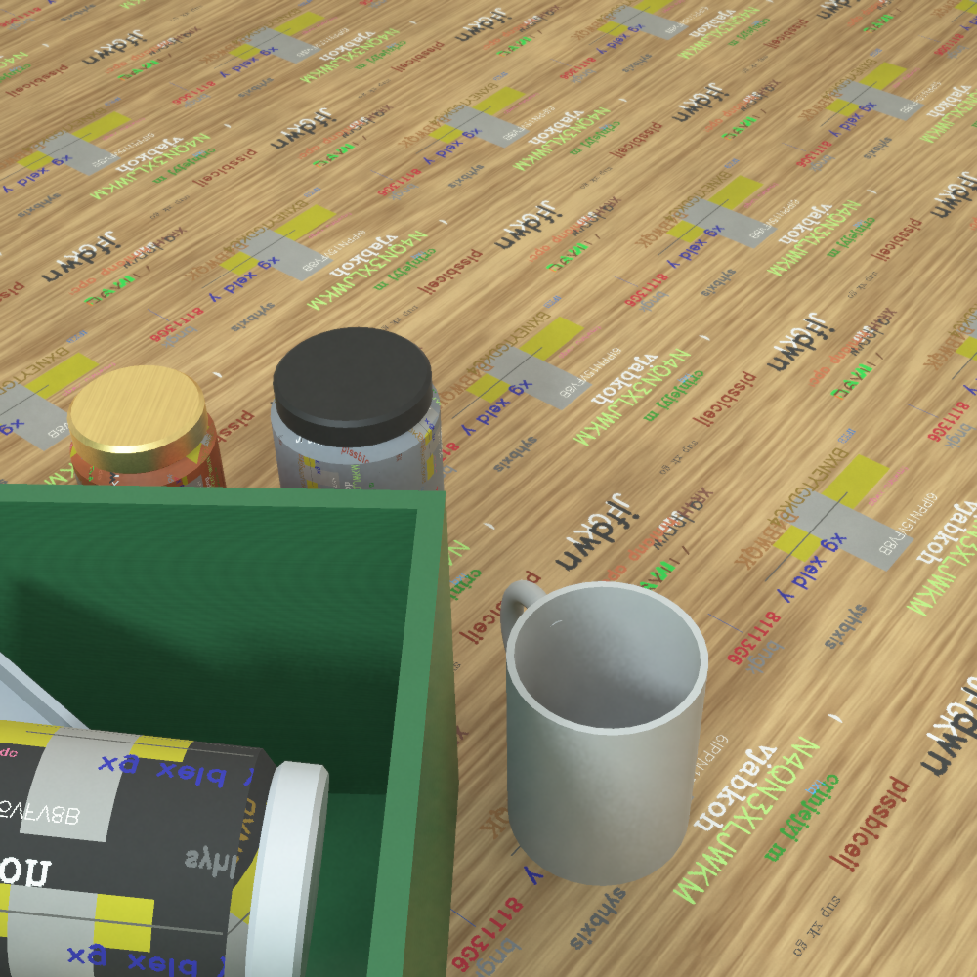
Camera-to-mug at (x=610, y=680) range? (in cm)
Depth: 63.9 cm.
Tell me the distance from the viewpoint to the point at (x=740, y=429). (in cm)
81.7 cm.
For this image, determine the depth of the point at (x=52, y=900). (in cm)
Close to 40.4 cm.
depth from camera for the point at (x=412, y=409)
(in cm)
Maybe 65.0 cm.
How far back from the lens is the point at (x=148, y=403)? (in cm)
Maybe 63.7 cm.
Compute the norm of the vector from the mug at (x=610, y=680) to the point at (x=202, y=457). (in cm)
Roughly 19.4 cm.
